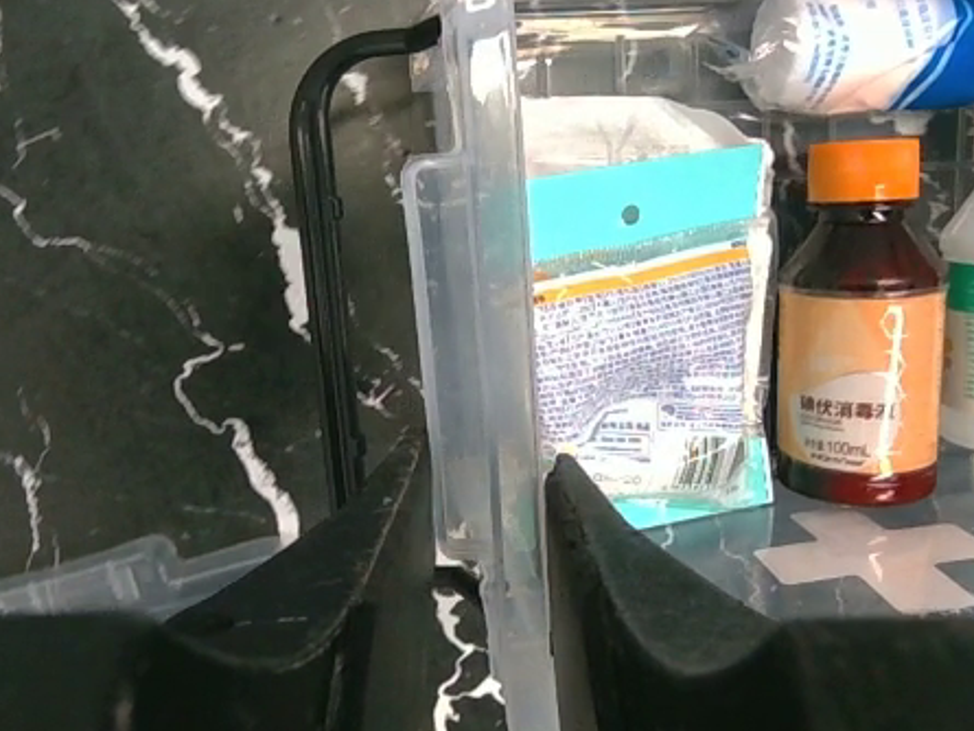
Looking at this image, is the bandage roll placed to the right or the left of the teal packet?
right
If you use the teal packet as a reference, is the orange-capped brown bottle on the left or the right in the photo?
right
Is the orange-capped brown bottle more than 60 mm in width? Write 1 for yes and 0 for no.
0
